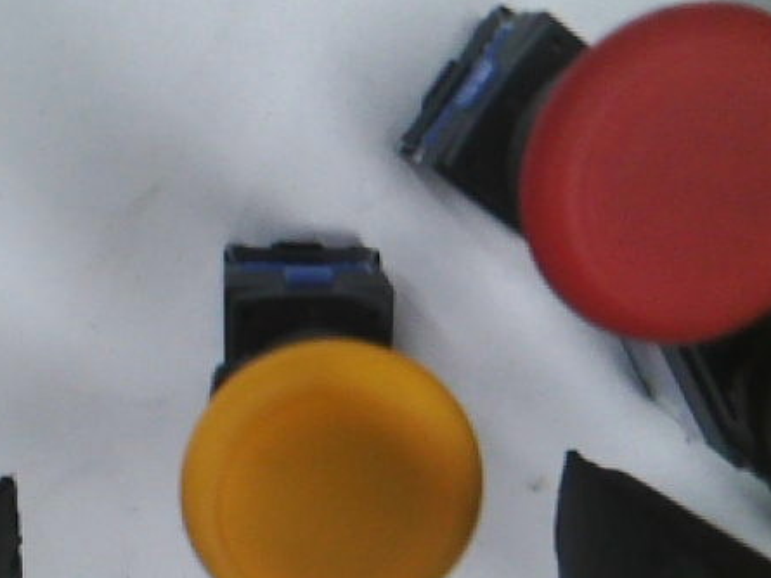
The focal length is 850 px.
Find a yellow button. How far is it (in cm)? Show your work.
Pixel: (331, 476)
Opposite edges: (181, 483), (482, 483)
Size in pixels = 482 − 181 = 301 px
Physical size ≈ 3.8 cm
Distance from the camera = focal length × physical size / size in pixels = 850 × 3.8 / 301 = 10.7 cm
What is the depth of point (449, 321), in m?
0.181
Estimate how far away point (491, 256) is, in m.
0.177
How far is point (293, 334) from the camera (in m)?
0.144
